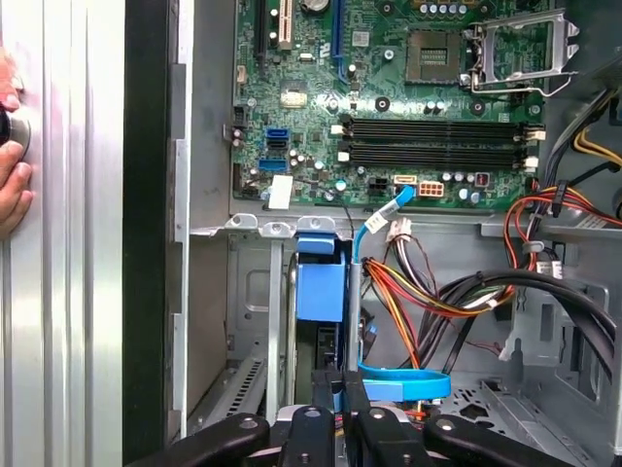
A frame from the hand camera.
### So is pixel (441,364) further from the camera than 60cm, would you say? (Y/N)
N.

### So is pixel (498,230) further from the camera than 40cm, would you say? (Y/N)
N.

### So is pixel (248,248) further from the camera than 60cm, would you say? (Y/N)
N.

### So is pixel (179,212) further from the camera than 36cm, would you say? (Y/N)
N.

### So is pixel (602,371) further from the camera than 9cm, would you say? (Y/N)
Y.

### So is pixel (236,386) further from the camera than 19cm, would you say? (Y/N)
Y.

